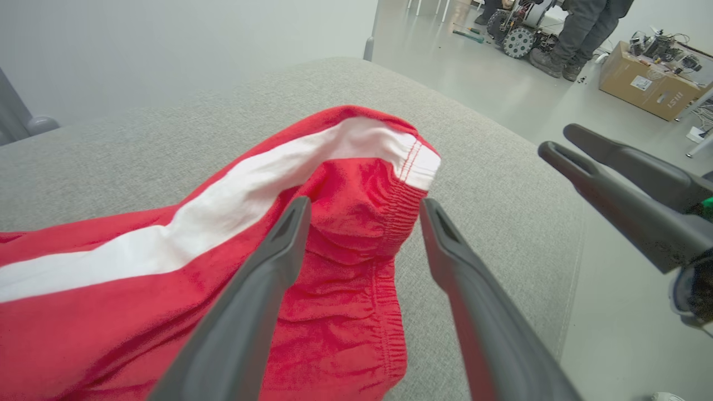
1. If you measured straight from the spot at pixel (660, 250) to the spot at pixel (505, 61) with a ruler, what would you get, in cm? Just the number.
259.9
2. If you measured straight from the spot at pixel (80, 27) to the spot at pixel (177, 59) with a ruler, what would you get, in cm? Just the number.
16.1
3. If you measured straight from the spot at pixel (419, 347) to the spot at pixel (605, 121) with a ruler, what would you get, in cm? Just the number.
231.0
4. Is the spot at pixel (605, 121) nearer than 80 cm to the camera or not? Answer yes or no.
no
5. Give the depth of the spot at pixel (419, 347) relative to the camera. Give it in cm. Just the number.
17.7
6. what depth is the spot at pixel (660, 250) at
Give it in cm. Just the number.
11.0
